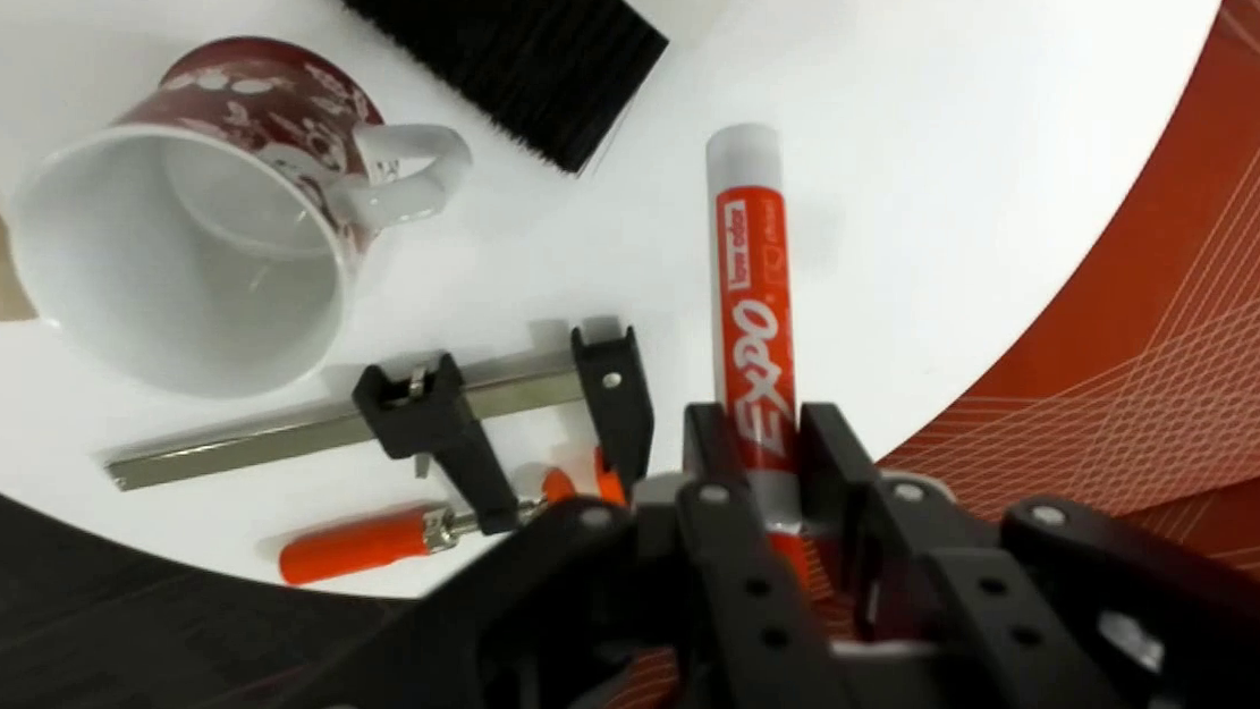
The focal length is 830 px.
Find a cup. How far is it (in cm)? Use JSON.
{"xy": [196, 221], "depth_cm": 31.8}
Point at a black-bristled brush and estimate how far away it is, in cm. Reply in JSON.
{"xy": [514, 23], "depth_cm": 27.4}
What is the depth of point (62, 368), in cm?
36.2
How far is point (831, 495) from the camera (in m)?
0.14
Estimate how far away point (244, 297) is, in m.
0.31
